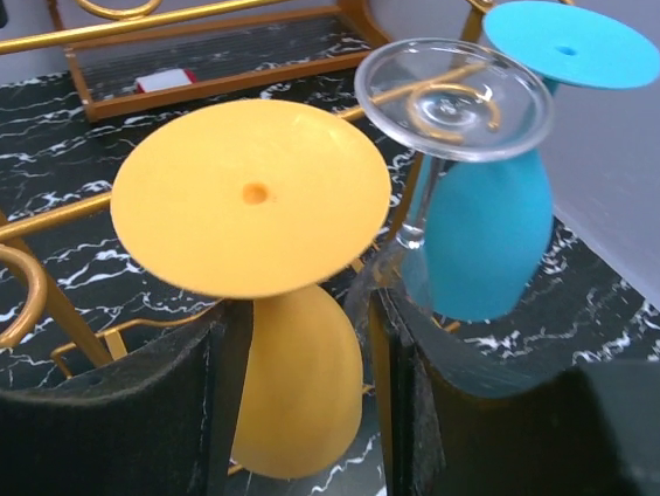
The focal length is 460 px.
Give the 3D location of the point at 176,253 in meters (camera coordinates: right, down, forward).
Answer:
(-0.037, 0.001, 0.111)

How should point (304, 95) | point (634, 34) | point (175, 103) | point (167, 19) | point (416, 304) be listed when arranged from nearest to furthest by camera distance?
point (167, 19), point (634, 34), point (416, 304), point (175, 103), point (304, 95)

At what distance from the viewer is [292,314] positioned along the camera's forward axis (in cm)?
16.6

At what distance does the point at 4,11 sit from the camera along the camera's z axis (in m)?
0.347

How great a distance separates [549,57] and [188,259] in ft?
0.550

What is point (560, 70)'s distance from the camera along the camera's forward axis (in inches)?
7.05

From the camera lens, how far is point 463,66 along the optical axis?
0.578 feet

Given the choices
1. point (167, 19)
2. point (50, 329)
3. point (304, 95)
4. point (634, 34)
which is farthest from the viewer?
point (304, 95)

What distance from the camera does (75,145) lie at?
23.20 inches

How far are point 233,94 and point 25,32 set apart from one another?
301 millimetres

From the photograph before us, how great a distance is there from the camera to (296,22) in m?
0.819

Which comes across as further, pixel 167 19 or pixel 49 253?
pixel 49 253

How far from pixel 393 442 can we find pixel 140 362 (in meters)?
0.065

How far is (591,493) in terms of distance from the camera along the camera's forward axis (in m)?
0.039

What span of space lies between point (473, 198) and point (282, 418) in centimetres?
15.3

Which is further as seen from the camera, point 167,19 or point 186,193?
point 167,19

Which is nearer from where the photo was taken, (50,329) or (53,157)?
(50,329)

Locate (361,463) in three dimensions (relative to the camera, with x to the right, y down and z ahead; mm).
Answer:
(28, 188, 401)

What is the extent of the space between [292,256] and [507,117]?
9.5 centimetres

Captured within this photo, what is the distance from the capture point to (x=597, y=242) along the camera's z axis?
57.5 cm

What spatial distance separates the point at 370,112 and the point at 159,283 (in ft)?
1.290

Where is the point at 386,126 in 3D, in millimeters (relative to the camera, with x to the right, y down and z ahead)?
(18, -39, 147)

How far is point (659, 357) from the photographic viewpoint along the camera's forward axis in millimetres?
492
